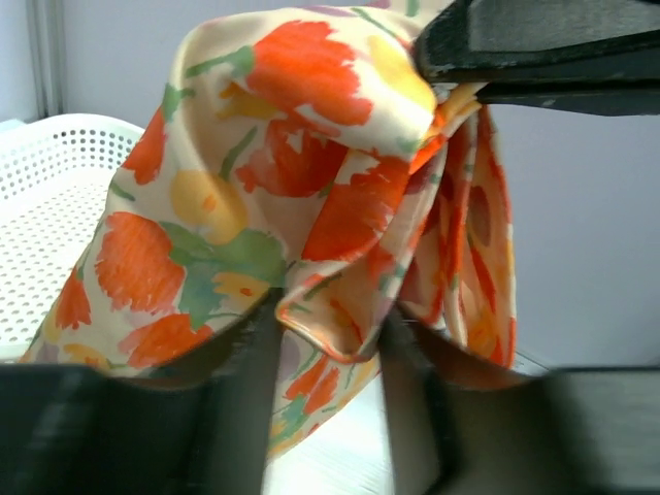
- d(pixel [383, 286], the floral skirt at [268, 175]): 4.8 cm
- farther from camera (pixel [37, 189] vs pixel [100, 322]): pixel [37, 189]
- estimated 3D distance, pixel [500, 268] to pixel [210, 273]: 9.9 cm
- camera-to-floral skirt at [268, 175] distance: 12.3 cm
